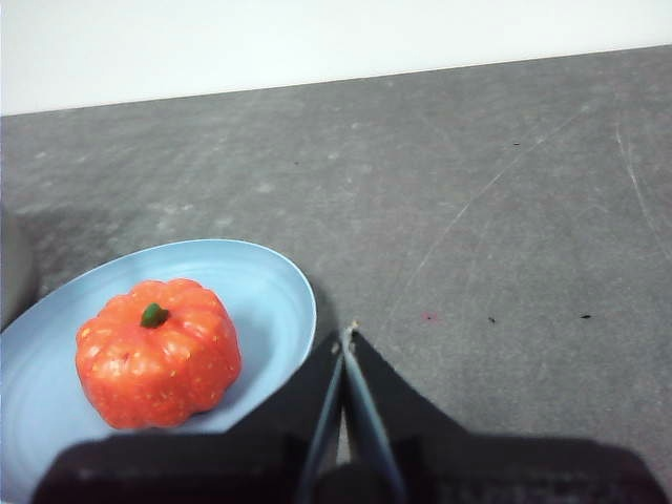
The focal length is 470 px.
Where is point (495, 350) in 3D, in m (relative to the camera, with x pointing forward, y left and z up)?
(0.266, -0.084, -0.056)

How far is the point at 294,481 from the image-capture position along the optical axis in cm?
6.5

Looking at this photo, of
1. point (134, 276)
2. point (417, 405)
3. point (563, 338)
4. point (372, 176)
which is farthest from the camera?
point (372, 176)

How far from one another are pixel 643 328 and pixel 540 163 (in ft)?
0.682

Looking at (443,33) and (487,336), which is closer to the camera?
(487,336)

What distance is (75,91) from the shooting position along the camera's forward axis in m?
0.797

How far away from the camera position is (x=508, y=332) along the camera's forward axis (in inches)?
10.84

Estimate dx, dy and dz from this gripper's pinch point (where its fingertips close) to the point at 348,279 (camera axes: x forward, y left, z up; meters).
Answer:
(0.202, -0.003, 0.005)

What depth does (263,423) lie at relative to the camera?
80 mm

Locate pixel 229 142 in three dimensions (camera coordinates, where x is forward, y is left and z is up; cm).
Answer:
(58.3, 14.2, 13.3)

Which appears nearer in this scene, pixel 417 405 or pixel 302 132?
pixel 417 405

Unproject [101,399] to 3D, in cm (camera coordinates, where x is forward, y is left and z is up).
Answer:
(22.3, 11.4, -7.0)

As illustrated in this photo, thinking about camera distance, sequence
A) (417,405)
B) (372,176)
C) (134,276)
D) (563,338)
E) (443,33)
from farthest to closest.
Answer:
(443,33), (372,176), (134,276), (563,338), (417,405)

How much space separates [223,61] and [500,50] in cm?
41.8

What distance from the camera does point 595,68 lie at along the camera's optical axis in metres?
0.616

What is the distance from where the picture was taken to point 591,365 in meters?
0.249

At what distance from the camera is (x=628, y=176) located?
1.285 ft

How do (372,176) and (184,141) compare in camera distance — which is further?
(184,141)

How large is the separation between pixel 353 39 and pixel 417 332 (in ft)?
1.814

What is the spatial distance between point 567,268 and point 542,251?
0.075 feet

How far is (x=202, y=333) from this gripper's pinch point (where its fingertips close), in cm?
12.3

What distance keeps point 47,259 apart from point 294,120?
1.088 ft

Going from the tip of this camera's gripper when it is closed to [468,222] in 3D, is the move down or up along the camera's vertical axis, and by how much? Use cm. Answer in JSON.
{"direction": "up", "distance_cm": 4.8}

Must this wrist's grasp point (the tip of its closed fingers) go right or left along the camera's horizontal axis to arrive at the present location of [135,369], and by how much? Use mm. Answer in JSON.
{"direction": "left", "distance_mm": 96}

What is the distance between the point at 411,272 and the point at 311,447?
0.854 feet

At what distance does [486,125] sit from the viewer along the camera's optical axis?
51.5cm

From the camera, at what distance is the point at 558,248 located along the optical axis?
12.97 inches
